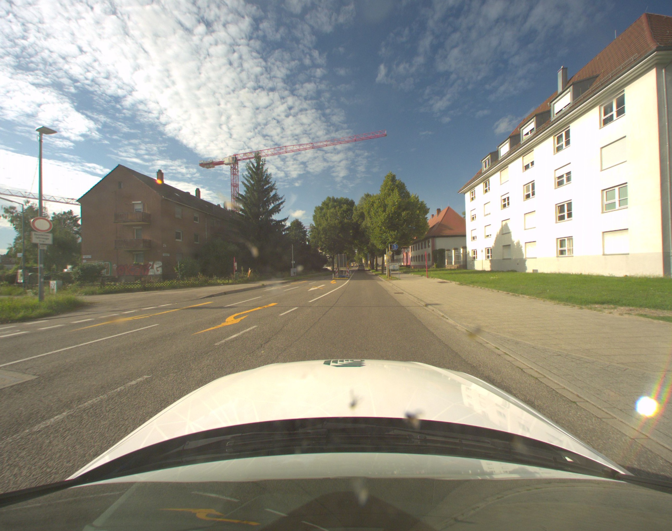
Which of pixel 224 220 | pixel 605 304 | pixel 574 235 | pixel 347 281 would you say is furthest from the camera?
pixel 224 220

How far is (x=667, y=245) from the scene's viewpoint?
13.1m

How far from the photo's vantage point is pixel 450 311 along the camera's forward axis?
808 cm

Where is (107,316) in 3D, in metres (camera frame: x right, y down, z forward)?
(-8.11, 1.80, 8.73)

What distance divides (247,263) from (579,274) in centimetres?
3556

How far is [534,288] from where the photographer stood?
11.4 m

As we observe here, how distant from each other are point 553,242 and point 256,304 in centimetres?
2328

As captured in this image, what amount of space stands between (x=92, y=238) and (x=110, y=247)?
2281 millimetres

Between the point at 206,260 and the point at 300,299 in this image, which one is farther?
the point at 206,260

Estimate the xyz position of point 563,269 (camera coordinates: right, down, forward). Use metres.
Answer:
(17.29, 0.40, 19.53)

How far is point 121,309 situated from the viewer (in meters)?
10.1

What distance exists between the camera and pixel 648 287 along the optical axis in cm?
1019

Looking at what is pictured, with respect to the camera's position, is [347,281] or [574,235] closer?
[574,235]

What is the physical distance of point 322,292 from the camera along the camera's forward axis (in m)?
14.9

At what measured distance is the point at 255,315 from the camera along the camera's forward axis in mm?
7981

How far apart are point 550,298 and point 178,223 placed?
1369 inches

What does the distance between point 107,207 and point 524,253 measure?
4368 cm

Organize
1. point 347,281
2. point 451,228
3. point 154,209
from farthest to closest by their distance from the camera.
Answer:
point 451,228
point 154,209
point 347,281

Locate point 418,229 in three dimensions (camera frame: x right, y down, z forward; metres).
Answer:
(7.80, -3.38, 25.20)

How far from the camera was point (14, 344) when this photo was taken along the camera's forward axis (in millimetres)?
5569

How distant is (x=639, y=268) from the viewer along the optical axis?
46.7 feet

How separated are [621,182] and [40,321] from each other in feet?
94.3

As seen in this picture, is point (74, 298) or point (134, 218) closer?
point (74, 298)
